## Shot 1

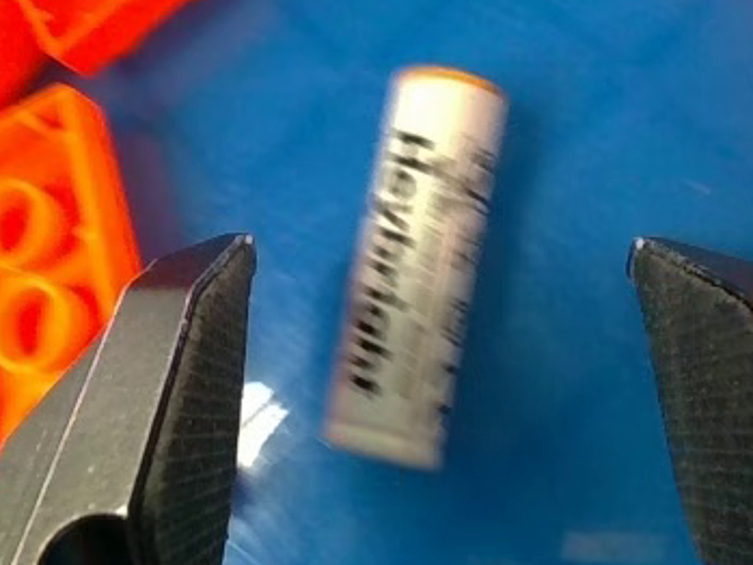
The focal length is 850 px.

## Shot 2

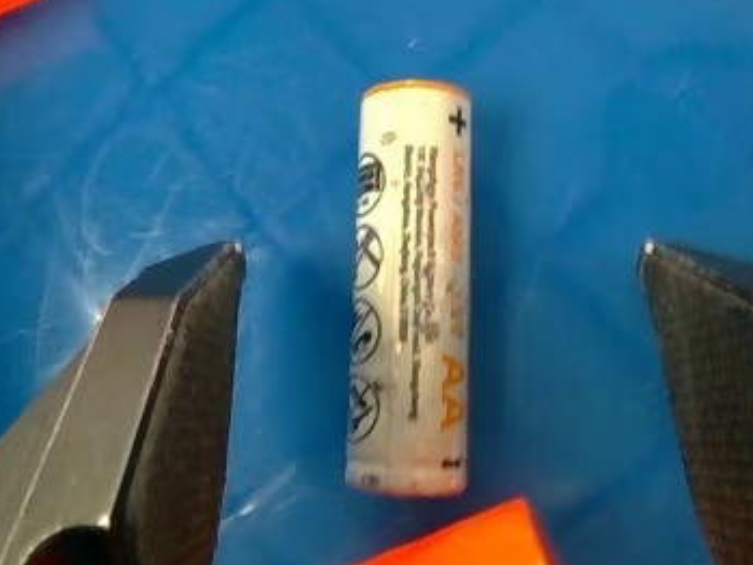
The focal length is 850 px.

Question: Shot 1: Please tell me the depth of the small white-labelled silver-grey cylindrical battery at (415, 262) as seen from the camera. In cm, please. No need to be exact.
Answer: about 11 centimeters

